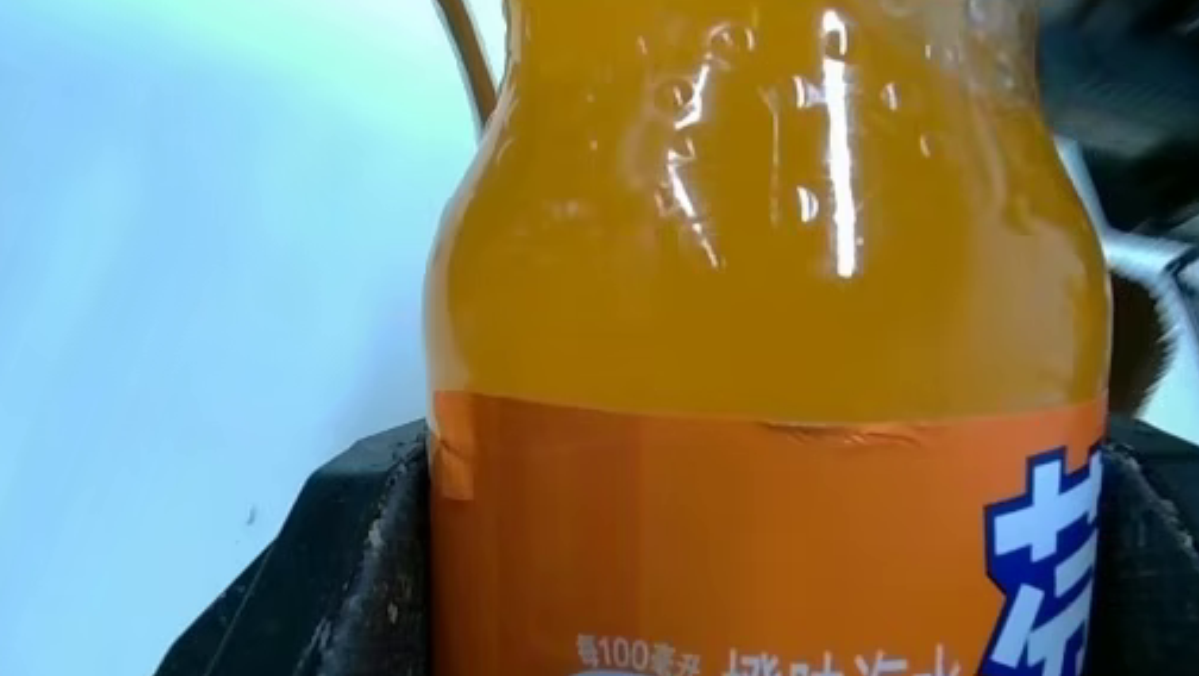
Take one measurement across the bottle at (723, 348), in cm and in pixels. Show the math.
Physical size ≈ 5.4 cm
Endpoints: (426, 346), (1106, 352)
Apparent size = √((1106 − 426)² + (352 − 346)²) = 680 px
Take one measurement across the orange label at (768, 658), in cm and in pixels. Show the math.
Physical size ≈ 5.0 cm
Endpoints: (436, 655), (1081, 662)
Apparent size = √((1081 − 436)² + (662 − 655)²) = 645 px
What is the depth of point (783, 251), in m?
0.07
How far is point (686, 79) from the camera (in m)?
0.07
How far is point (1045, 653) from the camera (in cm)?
6.8
